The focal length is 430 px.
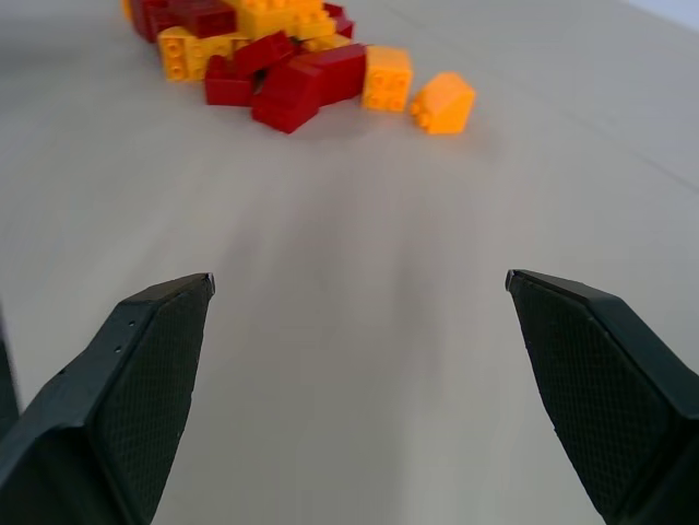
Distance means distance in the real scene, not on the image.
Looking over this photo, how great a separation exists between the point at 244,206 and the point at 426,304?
0.10 metres

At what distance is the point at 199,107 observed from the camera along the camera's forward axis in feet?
0.92

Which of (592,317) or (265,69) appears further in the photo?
(265,69)

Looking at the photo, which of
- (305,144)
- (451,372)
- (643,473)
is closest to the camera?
(643,473)

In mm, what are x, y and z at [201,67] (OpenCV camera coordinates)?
(-95, -130, 285)

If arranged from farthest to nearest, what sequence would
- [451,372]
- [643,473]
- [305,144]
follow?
[305,144], [451,372], [643,473]

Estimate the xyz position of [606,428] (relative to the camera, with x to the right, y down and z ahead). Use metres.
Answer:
(0.042, 0.026, 0.067)

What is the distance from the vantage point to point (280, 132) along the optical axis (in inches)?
10.72

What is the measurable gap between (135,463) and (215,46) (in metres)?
0.28

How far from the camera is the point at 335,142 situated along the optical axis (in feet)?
0.90

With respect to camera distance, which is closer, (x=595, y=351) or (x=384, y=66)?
(x=595, y=351)

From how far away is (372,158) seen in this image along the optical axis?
10.52 inches

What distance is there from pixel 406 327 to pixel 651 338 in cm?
12.4

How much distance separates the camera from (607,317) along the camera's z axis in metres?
0.07

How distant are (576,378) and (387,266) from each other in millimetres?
137

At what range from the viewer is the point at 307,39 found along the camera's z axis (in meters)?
0.29

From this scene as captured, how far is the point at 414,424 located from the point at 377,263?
0.260 ft

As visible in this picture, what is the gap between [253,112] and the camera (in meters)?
0.27

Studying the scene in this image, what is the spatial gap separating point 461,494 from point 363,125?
0.740 feet

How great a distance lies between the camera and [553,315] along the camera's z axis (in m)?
0.08

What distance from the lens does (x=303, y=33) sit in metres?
0.28

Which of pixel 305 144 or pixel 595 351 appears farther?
pixel 305 144

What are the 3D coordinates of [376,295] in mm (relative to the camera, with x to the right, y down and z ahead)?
(15, 15, 197)
